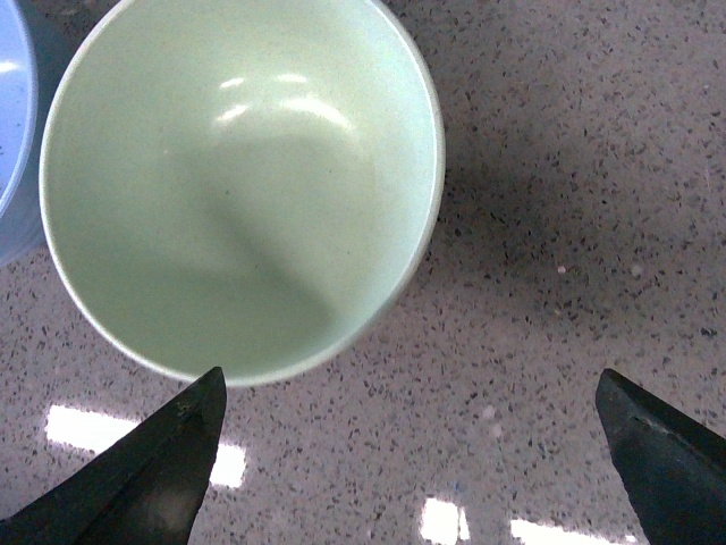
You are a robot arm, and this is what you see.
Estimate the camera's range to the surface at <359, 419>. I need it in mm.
185 millimetres
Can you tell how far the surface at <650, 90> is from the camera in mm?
164 millimetres
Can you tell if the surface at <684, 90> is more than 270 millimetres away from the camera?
no
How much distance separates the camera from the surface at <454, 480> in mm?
177 millimetres
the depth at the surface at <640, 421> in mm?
85 millimetres
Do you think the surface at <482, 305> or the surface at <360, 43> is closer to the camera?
the surface at <360, 43>
